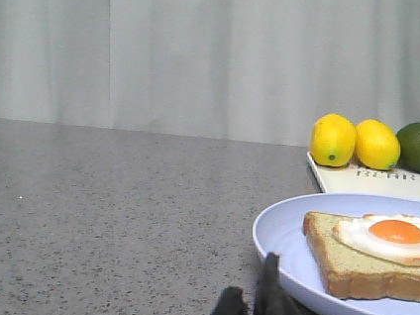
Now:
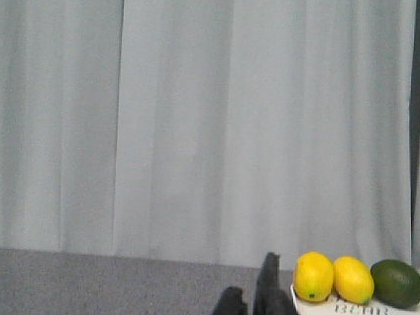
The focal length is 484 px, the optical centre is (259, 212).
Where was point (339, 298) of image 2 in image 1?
[360, 166]
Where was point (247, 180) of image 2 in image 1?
[258, 41]
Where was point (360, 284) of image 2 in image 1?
[385, 147]
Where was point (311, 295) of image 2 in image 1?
[331, 157]
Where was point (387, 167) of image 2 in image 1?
[417, 24]
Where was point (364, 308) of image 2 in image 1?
[388, 174]
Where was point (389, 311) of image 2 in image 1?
[416, 177]
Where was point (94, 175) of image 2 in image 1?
[86, 34]
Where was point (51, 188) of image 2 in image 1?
[38, 50]
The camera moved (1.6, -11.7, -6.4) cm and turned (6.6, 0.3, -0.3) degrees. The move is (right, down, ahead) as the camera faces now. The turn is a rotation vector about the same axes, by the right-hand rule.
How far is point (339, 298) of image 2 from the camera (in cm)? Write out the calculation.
Same point in image 1: (360, 166)
Lens distortion: small
Corrected for the turn = (360, 166) rotated by (-6.6, -0.3, 0.3) degrees = (357, 222)
Shift in y = 222 - 298 = -76 px
Pixels from centre = 222 - 212 = 10 px
Depth = (focal length * move down - pixels from centre * move ahead) / shift = (484 * (-11.7) - 10 * (-6.4)) / (-76) = (-5662.8 - (-64)) / (-76) = -5598.8 / (-76) = 73.7 cm
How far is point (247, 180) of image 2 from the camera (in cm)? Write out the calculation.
Same point in image 1: (258, 41)
Lens distortion: small
Corrected for the turn = (258, 41) rotated by (-6.6, -0.3, 0.3) degrees = (256, 102)
Shift in y = 102 - 180 = -78 px
Pixels from centre = 102 - 212 = -110 px
Depth = (focal length * move down - pixels from centre * move ahead) / shift = (484 * (-11.7) - (-110) * (-6.4)) / (-78) = (-5662.8 - 704) / (-78) = -6366.8 / (-78) = 81.6 cm
